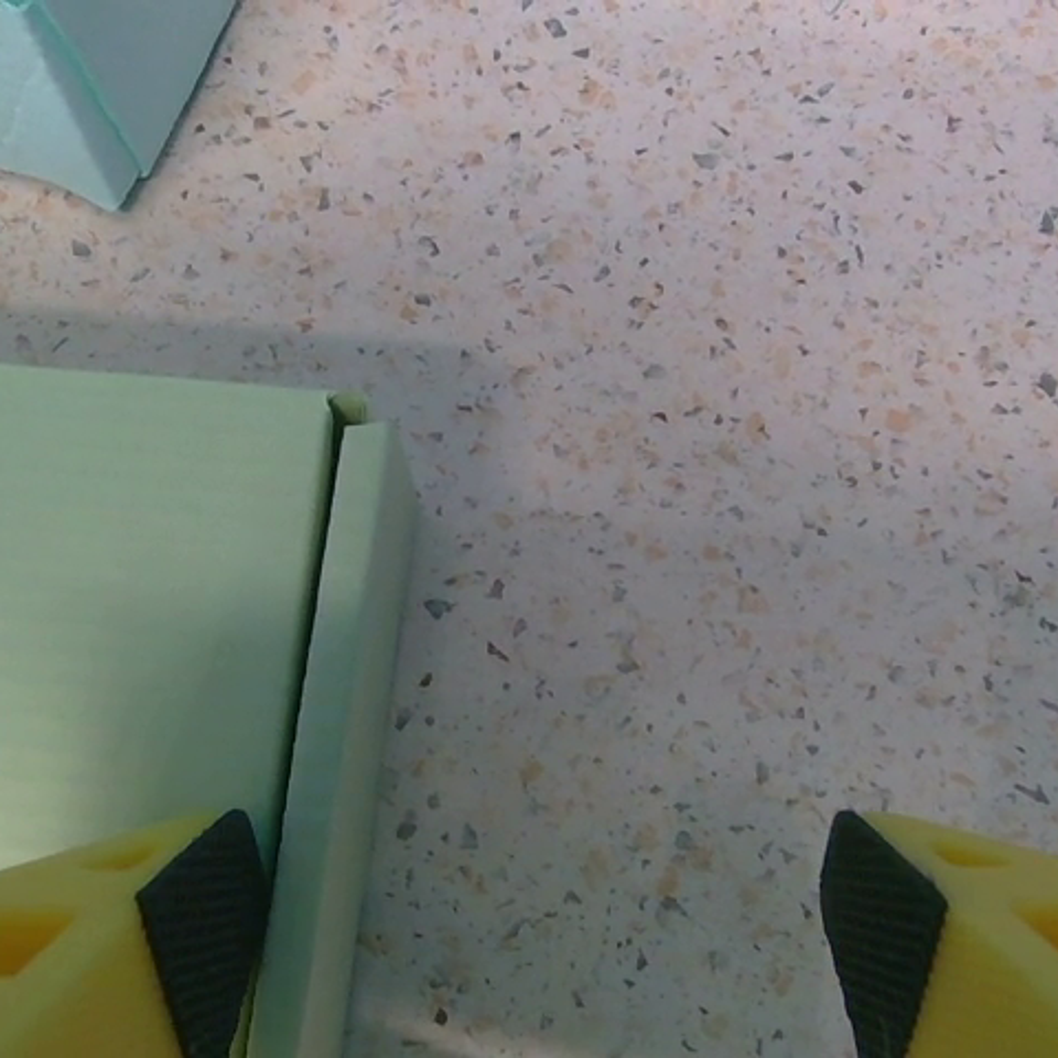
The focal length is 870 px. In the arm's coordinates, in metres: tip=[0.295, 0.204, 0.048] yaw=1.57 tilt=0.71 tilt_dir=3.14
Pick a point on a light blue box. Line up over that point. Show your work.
Light blue box: at (65, 93)
Where the gripper would land: (538, 829)
Offset right in the image ≈ -0.071 m
Offset up in the image ≈ 0.110 m
Image right, in the arm's axes = (cos(yaw), sin(yaw)) = (cos(1.57), sin(1.57)) = (0.001, 1.000)
Image up, in the arm's axes = (-sin(yaw), cos(yaw)) = (-1.000, 0.001)
Move = offset right · image right + offset up · image up = -0.071 · (0.001, 1.000) + 0.110 · (-1.000, 0.001) = (-0.110, -0.071) m
Goal = tip + move = (0.295, 0.204) + (-0.110, -0.071) = (0.185, 0.133) m
Distance to move = √((-0.110)² + (-0.071)²) = 0.131 m
Lined up before moving (within 0.02 m)? 0.131 ≥ 0.02, so no
